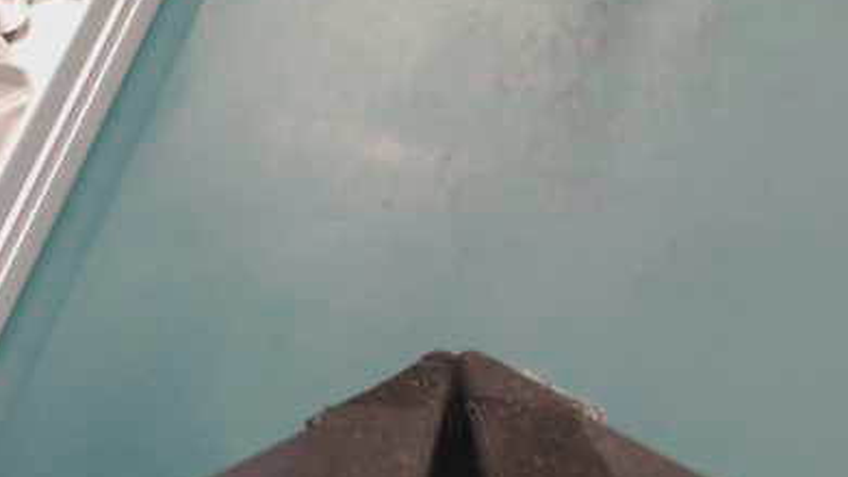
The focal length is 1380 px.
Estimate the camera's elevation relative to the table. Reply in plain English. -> The camera is at 227 millimeters.
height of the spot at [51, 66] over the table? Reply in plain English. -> It's 29 millimeters up.
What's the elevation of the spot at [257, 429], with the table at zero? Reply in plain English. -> Its height is 0 millimeters.
